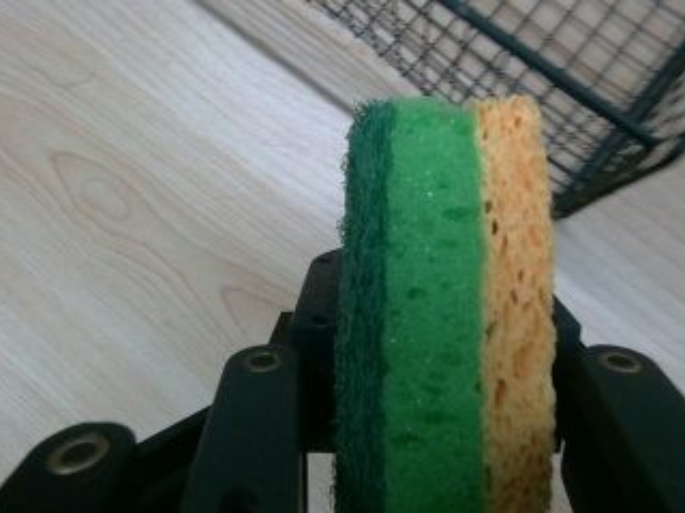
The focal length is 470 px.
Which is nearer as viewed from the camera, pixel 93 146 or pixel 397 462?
pixel 397 462

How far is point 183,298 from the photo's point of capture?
195 millimetres

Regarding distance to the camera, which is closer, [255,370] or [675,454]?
[675,454]

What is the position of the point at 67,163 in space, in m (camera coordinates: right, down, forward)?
(-0.118, -0.040, 0.208)

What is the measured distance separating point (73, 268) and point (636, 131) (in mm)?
209

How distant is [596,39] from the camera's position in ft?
0.592

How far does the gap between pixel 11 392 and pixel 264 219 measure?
0.127 metres

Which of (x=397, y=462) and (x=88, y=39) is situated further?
(x=88, y=39)

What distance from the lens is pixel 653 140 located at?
100mm

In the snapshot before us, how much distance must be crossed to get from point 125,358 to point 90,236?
54 mm

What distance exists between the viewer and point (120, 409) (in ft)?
0.635

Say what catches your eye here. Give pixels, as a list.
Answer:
- sponge (448, 311)

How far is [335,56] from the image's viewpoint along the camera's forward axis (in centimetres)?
19.6

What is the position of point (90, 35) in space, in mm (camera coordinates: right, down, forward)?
(-111, -98, 213)

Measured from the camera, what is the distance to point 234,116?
0.657 ft

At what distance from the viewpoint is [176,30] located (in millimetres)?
208

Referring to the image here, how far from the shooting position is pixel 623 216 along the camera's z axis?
17.3 centimetres
